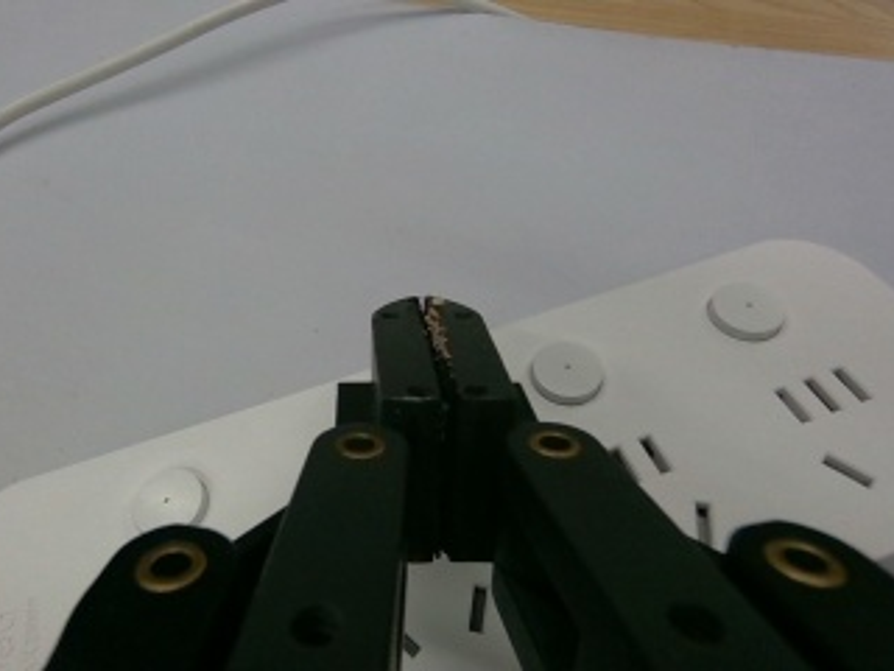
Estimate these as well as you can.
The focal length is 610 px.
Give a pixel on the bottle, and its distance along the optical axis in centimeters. I don't see the bottle anywhere in the frame.
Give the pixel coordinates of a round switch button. x=568, y=373
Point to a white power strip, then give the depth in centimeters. x=677, y=406, 12 centimeters
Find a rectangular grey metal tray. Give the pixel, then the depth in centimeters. I can't see the rectangular grey metal tray here.
